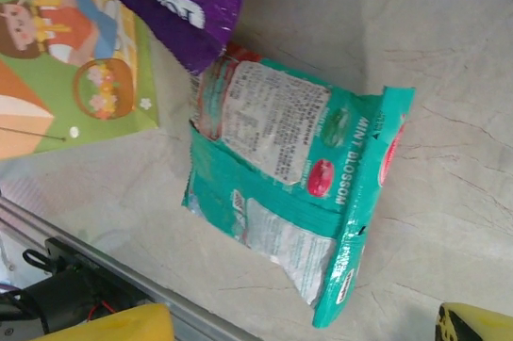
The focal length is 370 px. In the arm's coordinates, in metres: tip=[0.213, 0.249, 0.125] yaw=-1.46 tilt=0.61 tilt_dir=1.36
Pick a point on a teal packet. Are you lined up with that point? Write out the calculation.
Teal packet: pixel (292, 151)
Where the gripper would land if lowered straight down: (428, 201)
Error right in the picture ≈ -0.050 m
Error up in the picture ≈ 0.027 m
Picture right, in the arm's axes = (cos(yaw), sin(yaw)) = (cos(-1.46), sin(-1.46)) = (0.111, -0.994)
Picture up, in the arm's axes = (-sin(yaw), cos(yaw)) = (0.994, 0.111)
Move = error right × picture right + error up × picture up = -0.050 × (0.111, -0.994) + 0.027 × (0.994, 0.111) = (0.021, 0.053) m
New position = tip + move = (0.213, 0.249) + (0.021, 0.053) = (0.234, 0.302) m
Distance to move = √(0.021² + 0.053²) = 0.057 m
Lined up (within 0.02 m)? 0.057 ≥ 0.02, so no
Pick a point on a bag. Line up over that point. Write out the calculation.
Bag: pixel (78, 87)
Where the gripper would land if lowered straight down: (428, 201)
Error right in the picture ≈ -0.194 m
Error up in the picture ≈ 0.057 m
Picture right, in the arm's axes = (cos(yaw), sin(yaw)) = (cos(-1.46), sin(-1.46)) = (0.111, -0.994)
Picture up, in the arm's axes = (-sin(yaw), cos(yaw)) = (0.994, 0.111)
Move = error right × picture right + error up × picture up = -0.194 × (0.111, -0.994) + 0.057 × (0.994, 0.111) = (0.035, 0.199) m
New position = tip + move = (0.213, 0.249) + (0.035, 0.199) = (0.248, 0.448) m
Distance to move = √(0.035² + 0.199²) = 0.202 m
Already lined up (within 0.02 m)? 0.202 ≥ 0.02, so no
